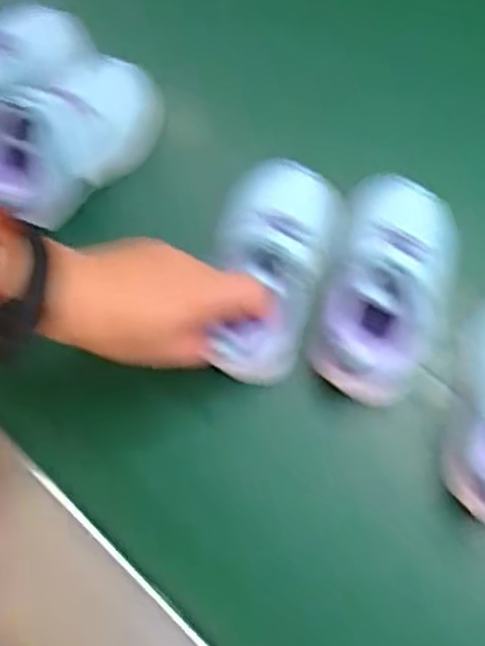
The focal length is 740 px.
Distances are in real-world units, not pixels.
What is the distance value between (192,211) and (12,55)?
23.2 centimetres

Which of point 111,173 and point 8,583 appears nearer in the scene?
point 8,583

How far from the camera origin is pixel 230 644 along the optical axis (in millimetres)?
469

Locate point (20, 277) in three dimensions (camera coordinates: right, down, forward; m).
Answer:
(-0.112, -0.024, 0.380)

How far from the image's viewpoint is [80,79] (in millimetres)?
544

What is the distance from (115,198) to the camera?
696 millimetres

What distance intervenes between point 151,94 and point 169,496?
28.1 centimetres

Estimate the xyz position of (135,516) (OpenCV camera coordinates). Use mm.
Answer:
(-69, 124, 494)

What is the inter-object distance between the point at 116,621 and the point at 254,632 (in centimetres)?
8.5

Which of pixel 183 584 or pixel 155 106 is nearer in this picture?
pixel 183 584

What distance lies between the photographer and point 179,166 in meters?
0.692

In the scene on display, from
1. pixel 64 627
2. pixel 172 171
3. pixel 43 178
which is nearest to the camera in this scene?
pixel 64 627

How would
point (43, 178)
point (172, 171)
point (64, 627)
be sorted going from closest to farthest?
1. point (64, 627)
2. point (43, 178)
3. point (172, 171)

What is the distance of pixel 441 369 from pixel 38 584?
293 mm

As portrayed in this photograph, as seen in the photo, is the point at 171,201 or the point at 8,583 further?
the point at 171,201

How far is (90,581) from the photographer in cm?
46.7

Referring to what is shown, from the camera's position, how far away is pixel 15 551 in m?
0.461

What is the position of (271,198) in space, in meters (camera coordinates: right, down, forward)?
(0.020, -0.087, 0.507)

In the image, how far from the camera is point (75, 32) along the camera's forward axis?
0.555 m

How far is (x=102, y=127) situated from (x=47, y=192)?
6.2cm

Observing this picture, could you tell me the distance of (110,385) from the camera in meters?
0.518

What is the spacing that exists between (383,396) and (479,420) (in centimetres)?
6.4

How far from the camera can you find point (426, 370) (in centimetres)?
50.9
